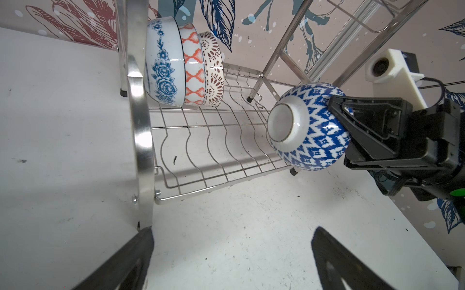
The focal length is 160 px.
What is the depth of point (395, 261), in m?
0.354
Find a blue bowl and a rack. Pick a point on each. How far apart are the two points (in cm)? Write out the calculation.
Blue bowl: pixel (314, 145), depth ≈ 18.8 cm
Rack: pixel (141, 130), depth ≈ 11.2 cm
Gap across the image ≈ 15.8 cm
Depth gap = 18.8 − 11.2 = 7.6 cm
Total distance = √(gap across the image² + depth gap²) = √(15.8² + 7.6²) = 17.5 cm
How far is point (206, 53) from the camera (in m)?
0.231
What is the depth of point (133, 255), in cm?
7.6
